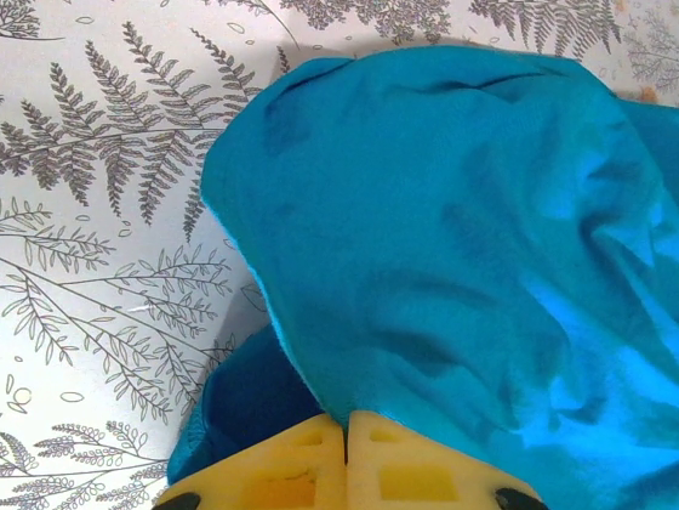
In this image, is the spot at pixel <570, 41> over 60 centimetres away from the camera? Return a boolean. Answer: False
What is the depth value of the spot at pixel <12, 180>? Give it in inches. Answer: 7.3 inches.
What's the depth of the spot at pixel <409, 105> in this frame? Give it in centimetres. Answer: 24.8 centimetres.
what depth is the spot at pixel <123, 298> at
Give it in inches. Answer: 7.7 inches.
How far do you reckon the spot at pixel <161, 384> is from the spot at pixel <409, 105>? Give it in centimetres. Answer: 18.0 centimetres.
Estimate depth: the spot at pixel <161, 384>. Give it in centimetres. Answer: 19.7 centimetres.
